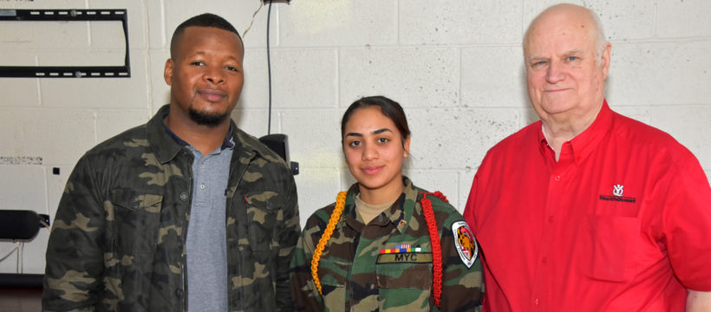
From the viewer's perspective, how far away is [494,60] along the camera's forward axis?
2.17 metres

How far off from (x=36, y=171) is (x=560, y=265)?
239cm

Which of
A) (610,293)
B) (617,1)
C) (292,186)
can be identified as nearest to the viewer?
(610,293)

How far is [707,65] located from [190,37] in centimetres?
206

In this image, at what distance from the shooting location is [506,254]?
1414 millimetres

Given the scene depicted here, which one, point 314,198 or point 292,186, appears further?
point 314,198

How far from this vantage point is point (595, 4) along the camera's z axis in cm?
208

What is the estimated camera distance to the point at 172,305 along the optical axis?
141cm

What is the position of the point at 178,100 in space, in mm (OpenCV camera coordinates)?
(-553, -172, 1518)

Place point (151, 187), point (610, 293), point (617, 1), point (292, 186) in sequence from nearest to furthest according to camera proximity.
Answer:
point (610, 293) → point (151, 187) → point (292, 186) → point (617, 1)

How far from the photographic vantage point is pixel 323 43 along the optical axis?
2.24 meters

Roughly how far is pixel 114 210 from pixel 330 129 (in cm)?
108

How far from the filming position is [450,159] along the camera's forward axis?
223 cm

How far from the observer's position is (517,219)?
142 cm

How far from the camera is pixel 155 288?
142 cm

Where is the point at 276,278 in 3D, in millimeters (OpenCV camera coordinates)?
(-268, 414, 1641)

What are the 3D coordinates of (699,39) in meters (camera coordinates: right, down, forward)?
(1.45, -0.49, 2.05)

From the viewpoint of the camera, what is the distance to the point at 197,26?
1.55 metres

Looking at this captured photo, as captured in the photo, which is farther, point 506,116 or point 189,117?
point 506,116

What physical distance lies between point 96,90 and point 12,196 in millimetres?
691

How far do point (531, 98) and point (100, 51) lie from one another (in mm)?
1989

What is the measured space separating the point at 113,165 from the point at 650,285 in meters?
1.50

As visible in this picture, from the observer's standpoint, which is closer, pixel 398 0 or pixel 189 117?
pixel 189 117
